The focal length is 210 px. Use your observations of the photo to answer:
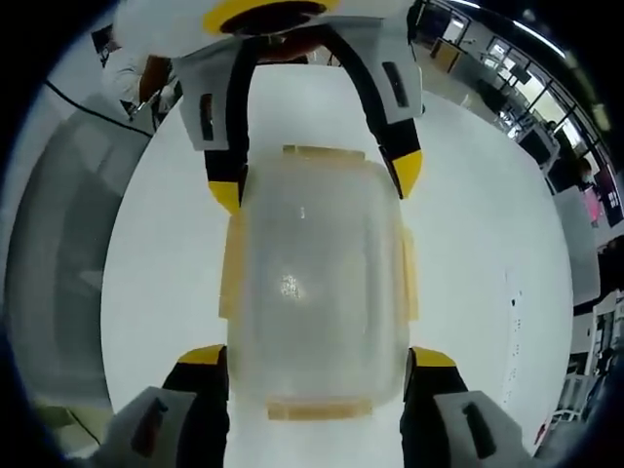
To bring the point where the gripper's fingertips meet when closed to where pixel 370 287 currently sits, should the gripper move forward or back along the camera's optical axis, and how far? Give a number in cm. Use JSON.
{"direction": "forward", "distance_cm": 2.6}

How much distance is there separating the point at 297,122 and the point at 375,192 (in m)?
0.163

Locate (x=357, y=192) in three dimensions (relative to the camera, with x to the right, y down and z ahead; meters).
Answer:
(0.040, -0.051, 0.177)

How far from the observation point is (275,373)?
12.9 centimetres

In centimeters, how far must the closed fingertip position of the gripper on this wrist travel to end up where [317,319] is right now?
1.8

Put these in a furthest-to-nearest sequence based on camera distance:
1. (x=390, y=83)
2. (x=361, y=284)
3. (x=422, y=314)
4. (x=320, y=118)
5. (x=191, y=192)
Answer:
(x=320, y=118) → (x=191, y=192) → (x=422, y=314) → (x=361, y=284) → (x=390, y=83)

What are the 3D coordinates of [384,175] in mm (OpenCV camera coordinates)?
(71, -73, 186)

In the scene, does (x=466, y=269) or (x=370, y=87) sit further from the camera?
(x=466, y=269)

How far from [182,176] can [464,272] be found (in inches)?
14.65

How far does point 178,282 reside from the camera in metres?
0.175

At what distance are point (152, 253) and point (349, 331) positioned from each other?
0.218 m

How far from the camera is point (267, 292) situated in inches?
5.81

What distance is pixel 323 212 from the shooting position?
6.66 inches

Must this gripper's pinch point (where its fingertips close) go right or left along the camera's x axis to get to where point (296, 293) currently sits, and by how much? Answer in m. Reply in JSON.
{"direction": "left", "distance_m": 0.023}

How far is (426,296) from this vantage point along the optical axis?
0.625 ft

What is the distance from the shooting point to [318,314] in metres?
0.145

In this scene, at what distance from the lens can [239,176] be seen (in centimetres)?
11.9

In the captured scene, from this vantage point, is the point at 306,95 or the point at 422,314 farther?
the point at 306,95

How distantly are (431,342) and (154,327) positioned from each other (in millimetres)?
295

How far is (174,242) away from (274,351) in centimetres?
15.6

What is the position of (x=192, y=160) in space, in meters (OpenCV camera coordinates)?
(-0.158, -0.117, 0.219)

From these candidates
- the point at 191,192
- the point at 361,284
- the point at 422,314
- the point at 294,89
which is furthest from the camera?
the point at 294,89

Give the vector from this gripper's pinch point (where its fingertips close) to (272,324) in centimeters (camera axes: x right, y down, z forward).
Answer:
(-4.1, 0.0, 1.3)

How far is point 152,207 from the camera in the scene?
19.6 centimetres

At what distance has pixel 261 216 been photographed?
16.3 centimetres

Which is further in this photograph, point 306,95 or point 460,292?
point 306,95

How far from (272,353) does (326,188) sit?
0.142m
